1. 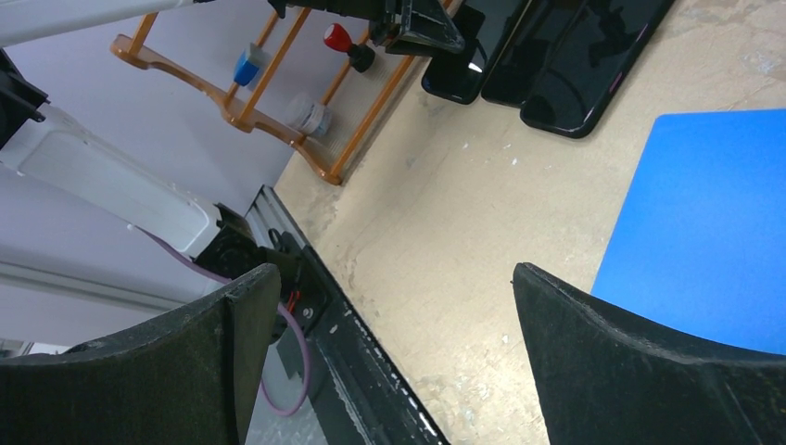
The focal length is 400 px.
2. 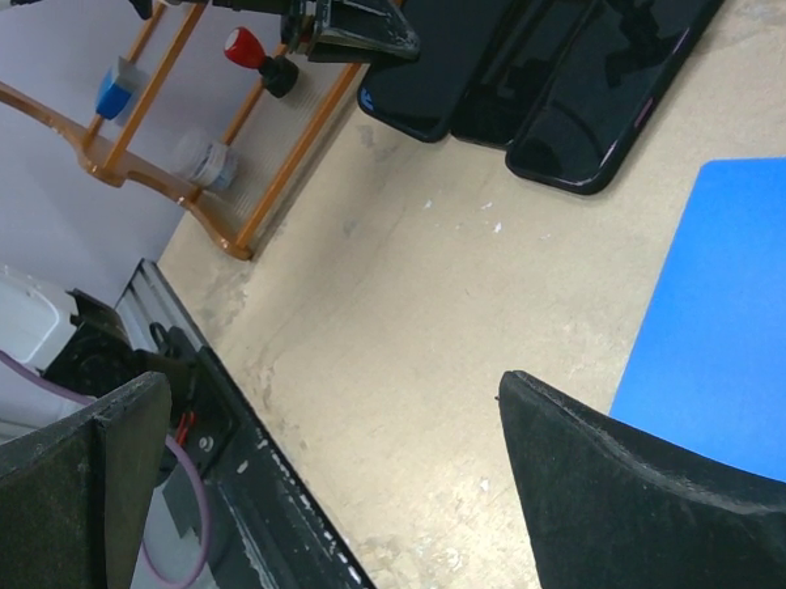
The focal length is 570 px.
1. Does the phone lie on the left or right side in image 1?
right
